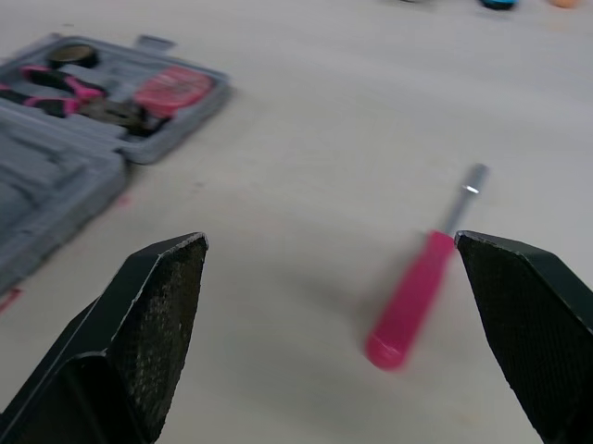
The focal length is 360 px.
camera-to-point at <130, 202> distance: 9.3 in
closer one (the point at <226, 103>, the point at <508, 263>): The point at <508, 263>
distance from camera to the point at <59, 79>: 12.1 in
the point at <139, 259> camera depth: 2.8 in
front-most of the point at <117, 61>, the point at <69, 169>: The point at <69, 169>
